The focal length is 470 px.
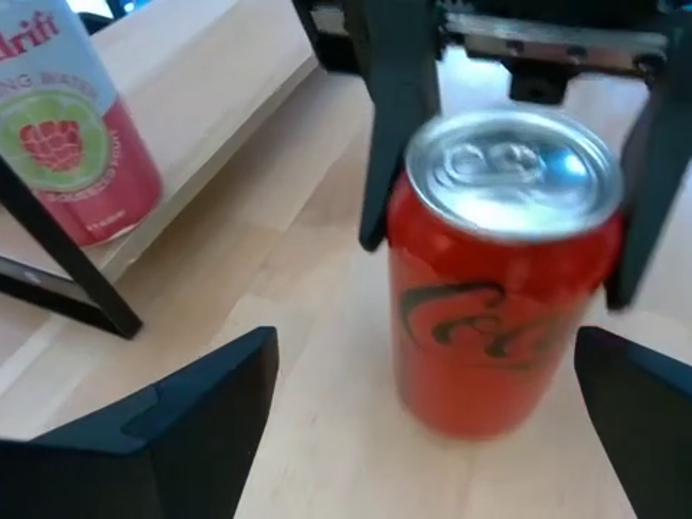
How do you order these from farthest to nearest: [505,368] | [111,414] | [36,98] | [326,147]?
[326,147] > [36,98] > [505,368] > [111,414]

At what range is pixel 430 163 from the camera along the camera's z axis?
0.118 meters

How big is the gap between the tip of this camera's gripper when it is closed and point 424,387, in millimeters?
55

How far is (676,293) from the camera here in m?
0.227

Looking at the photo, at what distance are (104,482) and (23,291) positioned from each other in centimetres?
27.5

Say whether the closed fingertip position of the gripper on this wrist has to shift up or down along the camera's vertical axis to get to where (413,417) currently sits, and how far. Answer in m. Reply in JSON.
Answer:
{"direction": "down", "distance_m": 0.049}

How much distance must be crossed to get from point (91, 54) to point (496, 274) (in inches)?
6.94

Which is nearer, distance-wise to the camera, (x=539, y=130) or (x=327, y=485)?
(x=539, y=130)

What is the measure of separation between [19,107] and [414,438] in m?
0.193

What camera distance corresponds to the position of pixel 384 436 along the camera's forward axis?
19.8 centimetres

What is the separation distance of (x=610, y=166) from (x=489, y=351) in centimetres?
5.7

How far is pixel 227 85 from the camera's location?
32.3 centimetres

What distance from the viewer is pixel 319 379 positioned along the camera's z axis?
219 millimetres

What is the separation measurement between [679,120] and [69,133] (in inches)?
8.04

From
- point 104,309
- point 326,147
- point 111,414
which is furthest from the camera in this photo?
point 326,147

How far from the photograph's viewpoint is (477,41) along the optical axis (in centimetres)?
14.3

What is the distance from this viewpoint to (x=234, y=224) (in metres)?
0.296

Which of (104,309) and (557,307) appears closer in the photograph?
(557,307)

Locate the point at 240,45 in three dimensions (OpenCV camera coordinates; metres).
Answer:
(-0.080, -0.163, 0.362)

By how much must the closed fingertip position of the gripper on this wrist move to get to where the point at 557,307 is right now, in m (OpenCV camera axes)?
(0.034, -0.008, 0.001)

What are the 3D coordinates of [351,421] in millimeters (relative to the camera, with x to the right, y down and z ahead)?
(3, 71, 204)

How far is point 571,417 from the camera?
193mm

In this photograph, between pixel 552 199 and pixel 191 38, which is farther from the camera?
pixel 191 38

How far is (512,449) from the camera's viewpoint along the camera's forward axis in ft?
0.617

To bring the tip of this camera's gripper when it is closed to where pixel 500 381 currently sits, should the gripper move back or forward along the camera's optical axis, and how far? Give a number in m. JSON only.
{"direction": "forward", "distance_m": 0.030}

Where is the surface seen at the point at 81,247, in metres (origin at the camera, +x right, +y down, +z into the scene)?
(-0.118, -0.005, 0.216)

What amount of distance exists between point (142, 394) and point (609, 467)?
0.184 meters
